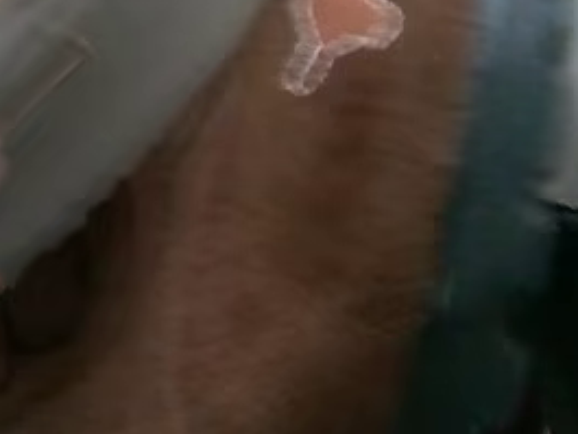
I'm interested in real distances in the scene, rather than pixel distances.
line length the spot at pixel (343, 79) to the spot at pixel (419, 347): 0.03 metres
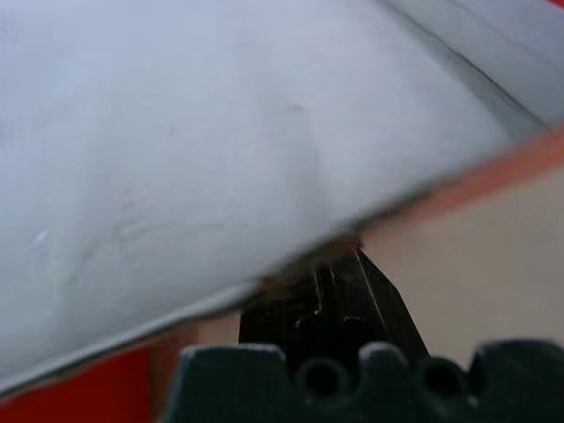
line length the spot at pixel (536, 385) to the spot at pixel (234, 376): 0.04 metres
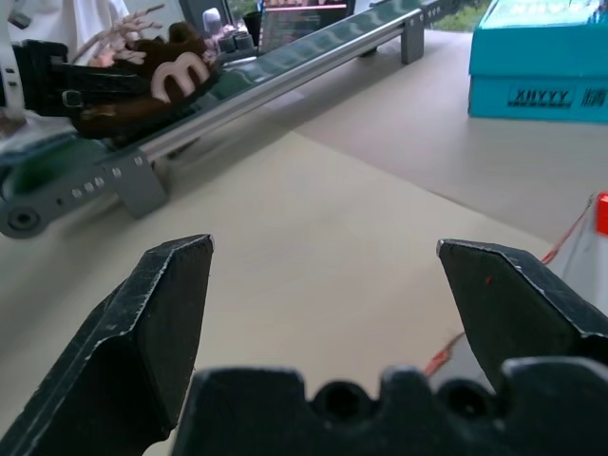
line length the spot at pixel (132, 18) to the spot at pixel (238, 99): 0.13 metres
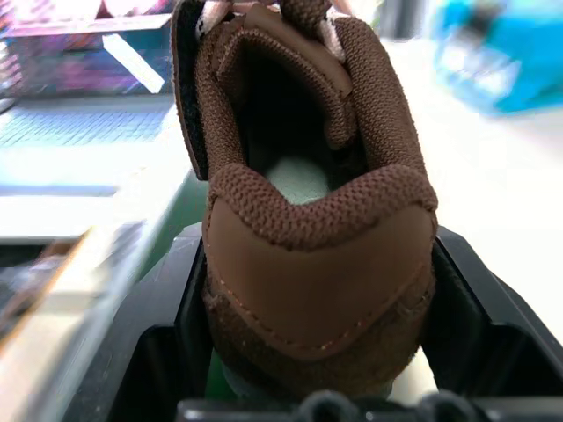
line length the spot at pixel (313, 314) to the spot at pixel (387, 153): 0.03 metres
